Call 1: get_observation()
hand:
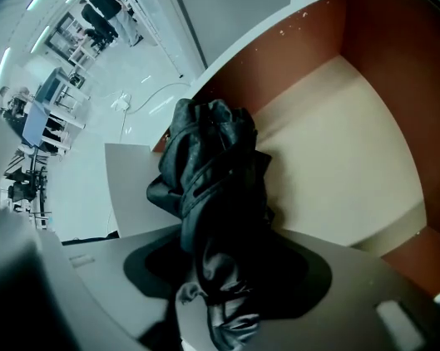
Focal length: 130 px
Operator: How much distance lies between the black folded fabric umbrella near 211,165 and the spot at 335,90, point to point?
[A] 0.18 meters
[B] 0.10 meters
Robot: [A]
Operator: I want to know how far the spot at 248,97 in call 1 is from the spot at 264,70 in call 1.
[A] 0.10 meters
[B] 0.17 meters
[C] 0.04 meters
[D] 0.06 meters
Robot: [C]
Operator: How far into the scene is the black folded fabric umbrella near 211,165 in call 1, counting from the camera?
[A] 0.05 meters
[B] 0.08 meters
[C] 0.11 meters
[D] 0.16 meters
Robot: [B]
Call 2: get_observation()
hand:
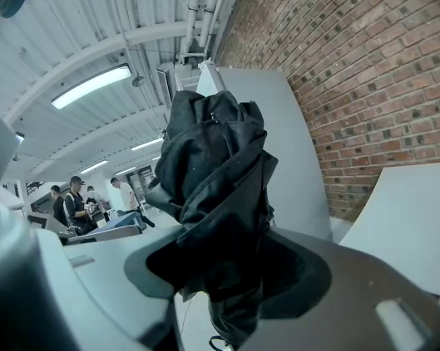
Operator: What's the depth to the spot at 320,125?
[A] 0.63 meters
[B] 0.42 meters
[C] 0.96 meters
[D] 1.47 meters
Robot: [A]
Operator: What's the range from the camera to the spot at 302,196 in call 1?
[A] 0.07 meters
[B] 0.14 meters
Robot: [B]
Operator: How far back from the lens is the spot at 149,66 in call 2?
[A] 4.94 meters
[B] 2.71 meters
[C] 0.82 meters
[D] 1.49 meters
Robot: [D]
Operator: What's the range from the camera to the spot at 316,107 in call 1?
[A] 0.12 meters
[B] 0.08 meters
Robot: [A]
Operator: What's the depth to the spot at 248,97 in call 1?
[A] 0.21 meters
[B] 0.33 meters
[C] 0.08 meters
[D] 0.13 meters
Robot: [D]
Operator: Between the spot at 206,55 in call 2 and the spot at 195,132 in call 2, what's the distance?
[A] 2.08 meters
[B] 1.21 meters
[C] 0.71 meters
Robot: [A]
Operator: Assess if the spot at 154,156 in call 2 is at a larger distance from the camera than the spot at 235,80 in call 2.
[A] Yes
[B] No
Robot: [A]
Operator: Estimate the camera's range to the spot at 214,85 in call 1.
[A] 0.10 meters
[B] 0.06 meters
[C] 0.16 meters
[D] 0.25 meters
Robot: [A]
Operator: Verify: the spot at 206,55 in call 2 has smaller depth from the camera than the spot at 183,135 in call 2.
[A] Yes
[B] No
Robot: [B]
